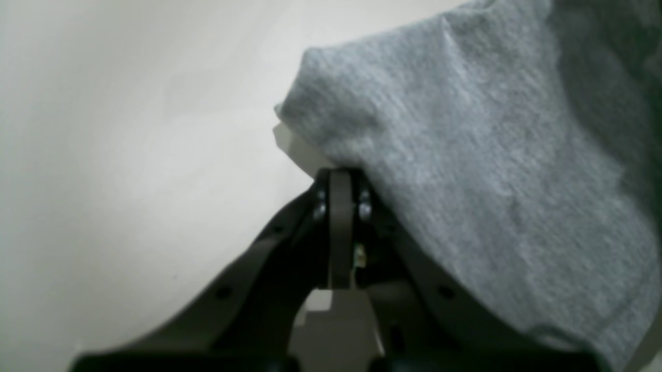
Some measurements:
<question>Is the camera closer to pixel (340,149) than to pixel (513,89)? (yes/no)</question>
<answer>yes</answer>
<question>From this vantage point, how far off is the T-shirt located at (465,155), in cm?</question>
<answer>12.3cm</answer>
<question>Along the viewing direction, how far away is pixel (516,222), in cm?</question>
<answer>12.6cm</answer>
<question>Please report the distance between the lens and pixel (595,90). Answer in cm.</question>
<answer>14.1cm</answer>
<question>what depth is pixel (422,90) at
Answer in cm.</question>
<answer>12.3cm</answer>
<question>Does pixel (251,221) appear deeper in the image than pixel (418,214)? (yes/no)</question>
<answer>yes</answer>
